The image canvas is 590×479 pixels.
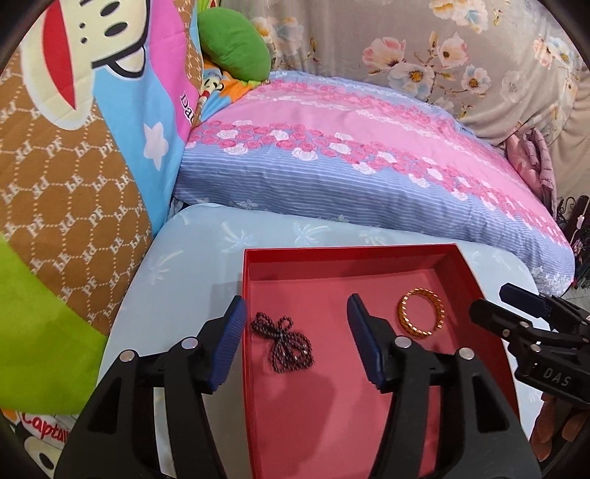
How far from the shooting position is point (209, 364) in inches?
2.67

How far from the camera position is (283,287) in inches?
8.63

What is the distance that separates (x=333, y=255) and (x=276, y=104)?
1.474 ft

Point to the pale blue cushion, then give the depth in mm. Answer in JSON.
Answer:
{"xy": [207, 251], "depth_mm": 240}

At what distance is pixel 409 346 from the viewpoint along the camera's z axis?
7.0 centimetres

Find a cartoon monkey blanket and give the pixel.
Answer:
(92,92)

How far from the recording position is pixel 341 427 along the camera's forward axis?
136 millimetres

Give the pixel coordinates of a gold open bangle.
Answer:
[421, 311]

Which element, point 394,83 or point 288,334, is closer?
point 288,334

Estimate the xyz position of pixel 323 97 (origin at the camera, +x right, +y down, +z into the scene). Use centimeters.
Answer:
(8.7, -43.1, 58.9)

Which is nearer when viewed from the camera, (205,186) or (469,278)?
(469,278)

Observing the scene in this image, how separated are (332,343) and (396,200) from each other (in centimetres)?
23.0

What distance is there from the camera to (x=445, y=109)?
79.7 cm

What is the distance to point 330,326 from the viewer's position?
0.650 ft

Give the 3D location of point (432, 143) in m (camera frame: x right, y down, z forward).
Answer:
(0.374, -0.262, 0.495)

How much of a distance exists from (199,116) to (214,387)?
442mm

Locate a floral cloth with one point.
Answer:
[443,55]

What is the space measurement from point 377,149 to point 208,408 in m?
0.455

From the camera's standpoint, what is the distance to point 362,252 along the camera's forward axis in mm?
208

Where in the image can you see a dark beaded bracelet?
(283, 343)

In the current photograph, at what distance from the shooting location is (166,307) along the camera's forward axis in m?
0.189

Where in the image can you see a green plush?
[232, 44]

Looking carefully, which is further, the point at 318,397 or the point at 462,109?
the point at 462,109
